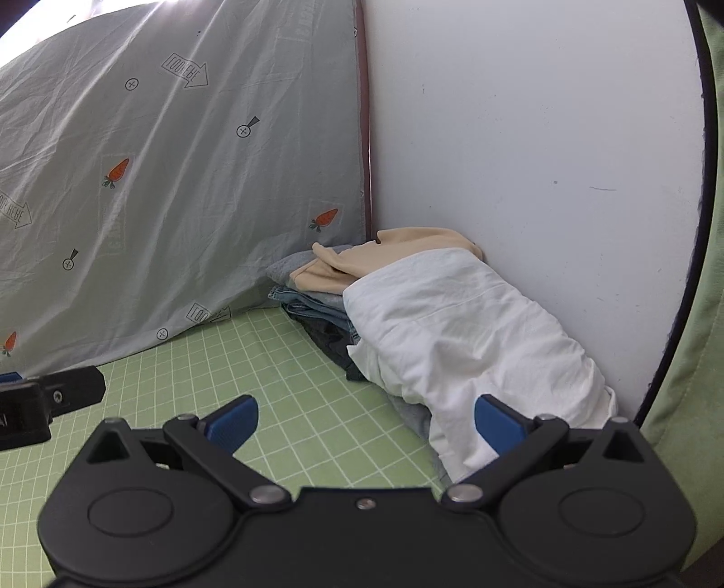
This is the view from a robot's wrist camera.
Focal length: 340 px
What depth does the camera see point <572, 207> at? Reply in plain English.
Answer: Roughly 0.365 m.
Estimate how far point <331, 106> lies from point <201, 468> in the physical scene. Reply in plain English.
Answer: Estimated: 0.739 m.
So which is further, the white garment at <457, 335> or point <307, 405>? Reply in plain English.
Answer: Point <307, 405>, by depth.
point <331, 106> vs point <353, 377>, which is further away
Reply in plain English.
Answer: Point <331, 106> is further away.
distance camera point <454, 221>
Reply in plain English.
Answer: Point <454, 221> sits about 0.578 m away.
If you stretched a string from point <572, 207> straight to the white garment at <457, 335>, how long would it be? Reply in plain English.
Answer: I get 0.225 m.
